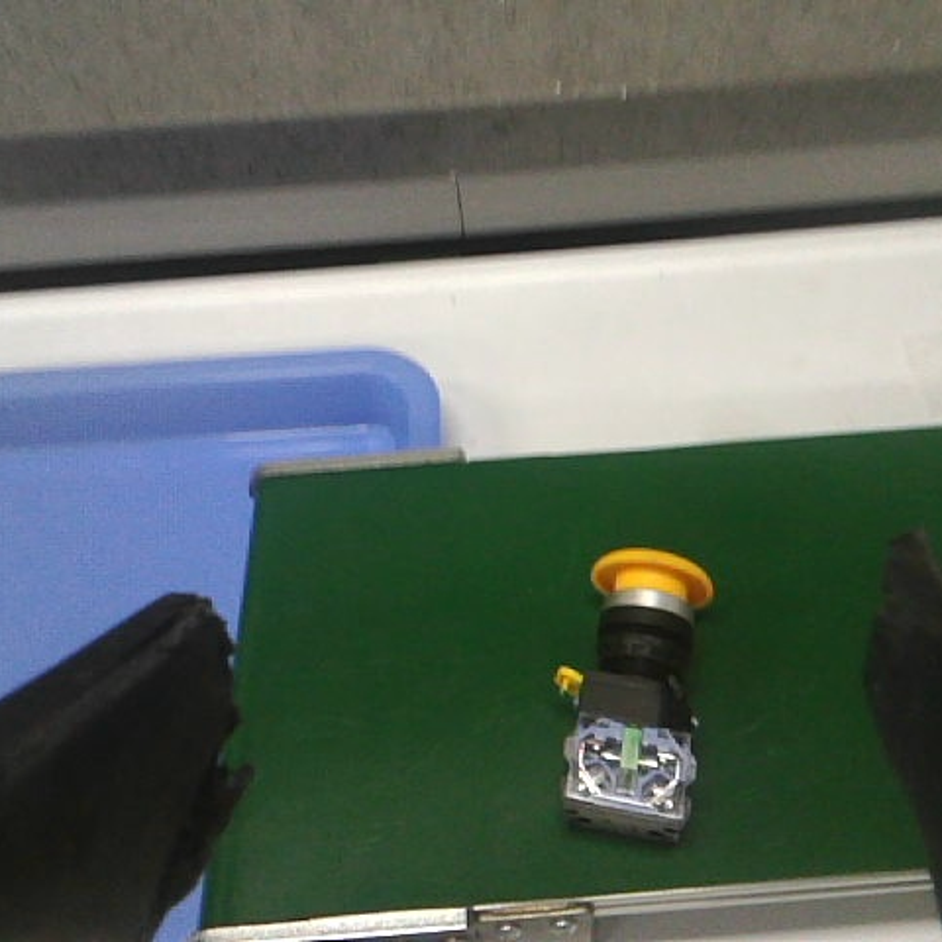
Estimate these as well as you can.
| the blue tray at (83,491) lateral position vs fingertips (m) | left 0.193 |
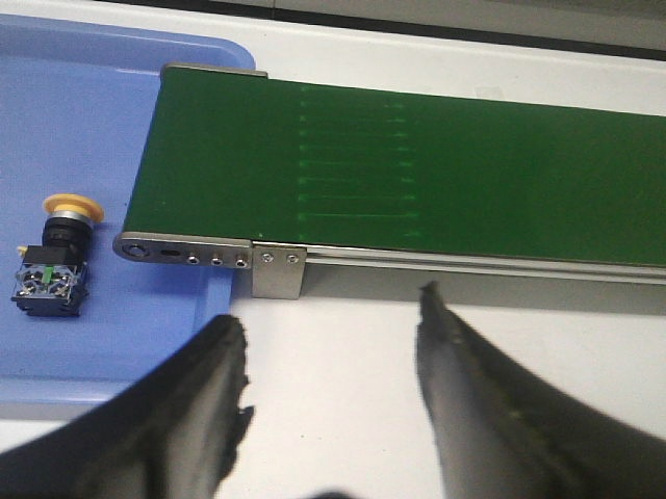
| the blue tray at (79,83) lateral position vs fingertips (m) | left 0.209 |
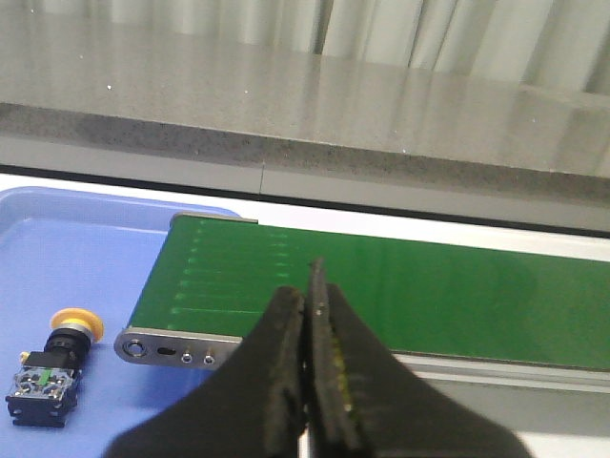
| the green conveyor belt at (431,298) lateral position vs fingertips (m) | right 0.104 |
